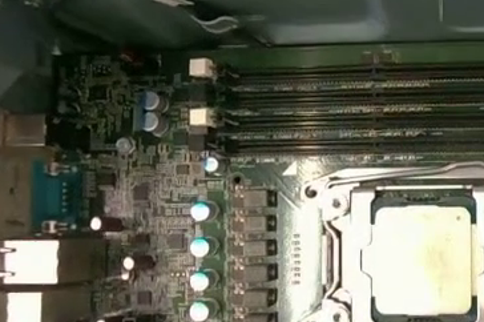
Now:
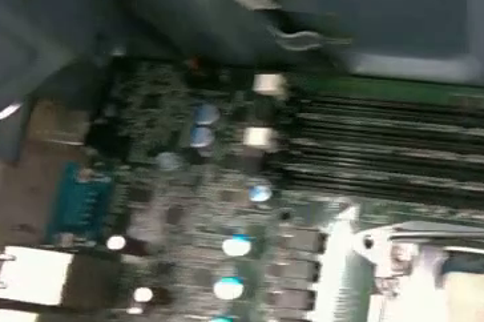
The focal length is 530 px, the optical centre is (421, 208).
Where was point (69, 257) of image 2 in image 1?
[57, 242]
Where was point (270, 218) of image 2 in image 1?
[224, 183]
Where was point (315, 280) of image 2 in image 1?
[272, 229]
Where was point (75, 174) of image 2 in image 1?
[45, 170]
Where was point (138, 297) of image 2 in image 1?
[126, 265]
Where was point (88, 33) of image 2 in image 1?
[28, 49]
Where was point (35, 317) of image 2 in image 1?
[40, 295]
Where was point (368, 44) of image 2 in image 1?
[282, 18]
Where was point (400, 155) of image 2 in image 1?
[326, 113]
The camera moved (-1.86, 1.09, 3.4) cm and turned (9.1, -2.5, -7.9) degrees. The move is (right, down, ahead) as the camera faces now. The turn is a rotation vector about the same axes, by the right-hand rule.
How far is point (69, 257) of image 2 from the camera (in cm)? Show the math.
In image 1: (57, 242)
Lens distortion: too large to triangulate
Depth by eye: about 16.6 cm
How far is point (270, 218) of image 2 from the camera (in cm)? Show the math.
In image 1: (224, 183)
Lens distortion: small
With the camera's turn undone = (224, 183) rotated by (-9.1, 2.5, 7.9) degrees = (249, 242)
Disparity in y = 242 - 218 = 24 px
Pixels from centre = 242 - 208 = 34 px
Depth = (focal length * move down - pixels from centre * move ahead) / disparity = (530 * 1.09 - 34 * 3.4) / 24 = (577.7 - 115.6) / 24 = 462.1 / 24 = 19.3 cm
